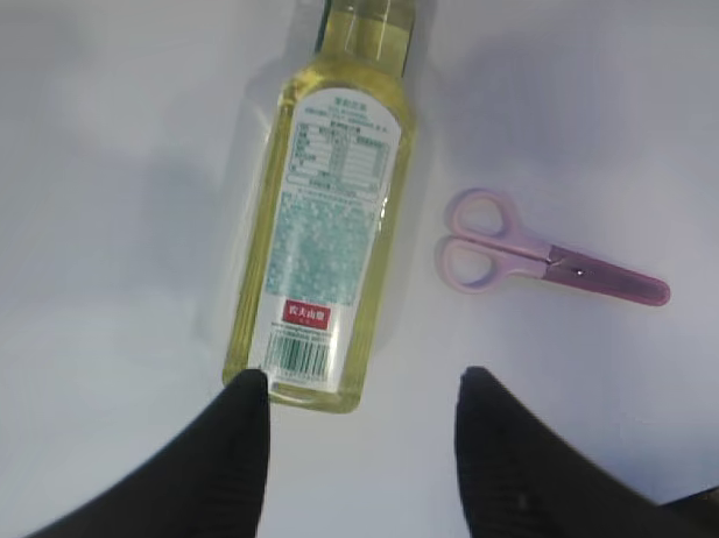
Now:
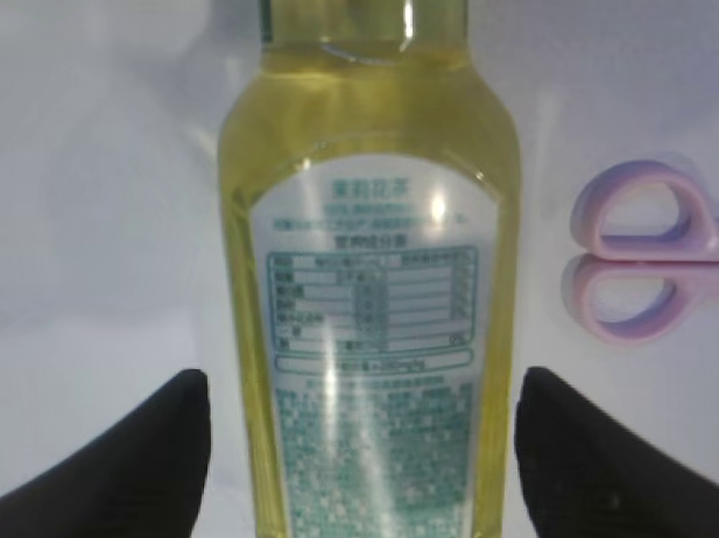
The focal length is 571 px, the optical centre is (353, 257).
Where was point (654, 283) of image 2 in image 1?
[486, 261]
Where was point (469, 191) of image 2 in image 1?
[390, 119]
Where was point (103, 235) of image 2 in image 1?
[185, 149]
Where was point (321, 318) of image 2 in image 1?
[314, 158]
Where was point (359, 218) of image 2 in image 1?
[342, 115]
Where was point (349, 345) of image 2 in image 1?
[323, 173]
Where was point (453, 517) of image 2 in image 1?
[351, 288]
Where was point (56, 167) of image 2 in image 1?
[175, 106]
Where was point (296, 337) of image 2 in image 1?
[300, 165]
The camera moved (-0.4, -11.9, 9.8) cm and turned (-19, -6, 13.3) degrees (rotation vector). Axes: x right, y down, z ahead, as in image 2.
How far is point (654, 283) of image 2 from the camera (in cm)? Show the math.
Same point in image 1: (486, 261)
Lens distortion: small
Corrected for the turn = (486, 261) rotated by (19, 6, -13.3) degrees = (536, 21)
Shift in y = 21 − 283 = -262 px
Pixels from centre = 21 − 257 = -236 px
Depth = (focal length × move down − pixels from centre × move ahead) ÷ shift = (571 × (-11.9) − (-236) × 9.8) ÷ (-262) = (-6794.9 − (-2312.8)) ÷ (-262) = -4482.1 ÷ (-262) = 17.1 cm
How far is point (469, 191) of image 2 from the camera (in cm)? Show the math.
Same point in image 1: (390, 119)
Lens distortion: small
Corrected for the turn = (390, 119) rotated by (19, 6, -13.3) degrees = (398, -123)
Shift in y = -123 − 191 = -314 px
Pixels from centre = -123 − 257 = -380 px
Depth = (focal length × move down − pixels from centre × move ahead) ÷ shift = (571 × (-11.9) − (-380) × 9.8) ÷ (-314) = (-6794.9 − (-3724)) ÷ (-314) = -3070.9 ÷ (-314) = 9.8 cm
